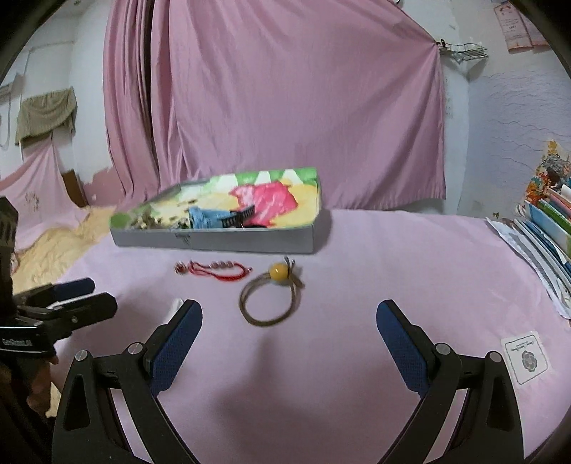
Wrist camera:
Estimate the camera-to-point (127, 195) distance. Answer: around 1.515 metres
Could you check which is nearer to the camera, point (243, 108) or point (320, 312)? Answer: point (320, 312)
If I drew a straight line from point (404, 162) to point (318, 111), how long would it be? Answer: around 0.484 metres
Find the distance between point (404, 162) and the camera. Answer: around 0.921 metres
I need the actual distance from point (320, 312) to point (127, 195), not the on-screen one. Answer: around 2.009 metres
